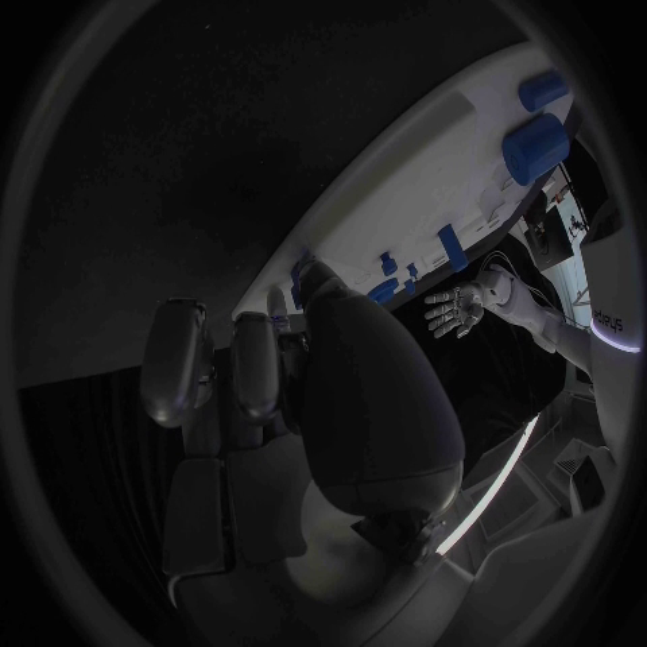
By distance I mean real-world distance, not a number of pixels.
**Question:** what is distance between the point at [337, 237] and the point at [413, 213]
**Answer:** approx. 59mm

**Question:** In this picture, how far from the camera is the point at [282, 282]?
**Answer:** approx. 156mm

**Question:** ok so the point at [197, 208] and the point at [285, 206], which one is further away from the camera in this shot
**Answer:** the point at [285, 206]

**Question:** Kindly provide the distance between the point at [282, 282] and the point at [285, 206].
**Answer:** approx. 68mm

**Question:** Give an estimate of the distance between the point at [192, 232] and the point at [197, 208].
**Answer:** approx. 13mm

